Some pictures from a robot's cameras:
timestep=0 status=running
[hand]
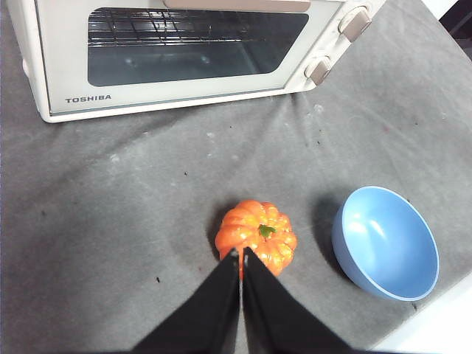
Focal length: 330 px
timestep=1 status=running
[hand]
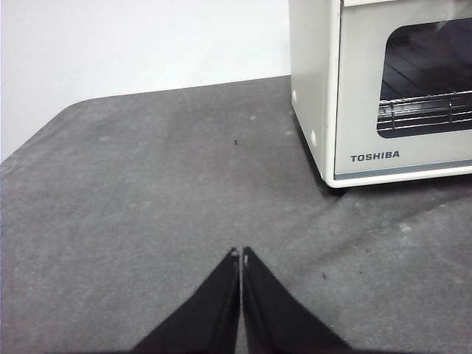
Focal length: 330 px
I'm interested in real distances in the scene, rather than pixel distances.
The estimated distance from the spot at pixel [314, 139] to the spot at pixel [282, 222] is 3.4 in.
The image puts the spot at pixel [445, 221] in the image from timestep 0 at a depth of 20.8 in.
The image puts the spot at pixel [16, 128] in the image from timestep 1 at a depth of 28.5 in.
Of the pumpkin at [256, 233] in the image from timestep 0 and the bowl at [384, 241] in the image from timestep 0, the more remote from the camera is the bowl.
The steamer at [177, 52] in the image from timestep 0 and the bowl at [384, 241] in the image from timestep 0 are 14.6 in apart.
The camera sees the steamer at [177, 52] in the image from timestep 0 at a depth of 17.5 in.
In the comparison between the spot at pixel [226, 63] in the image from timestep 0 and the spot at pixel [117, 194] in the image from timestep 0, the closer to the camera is the spot at pixel [117, 194] in the image from timestep 0.
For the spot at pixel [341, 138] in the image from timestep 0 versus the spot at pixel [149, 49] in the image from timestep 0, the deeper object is the spot at pixel [341, 138] in the image from timestep 0.
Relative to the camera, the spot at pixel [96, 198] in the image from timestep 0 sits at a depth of 13.2 in.
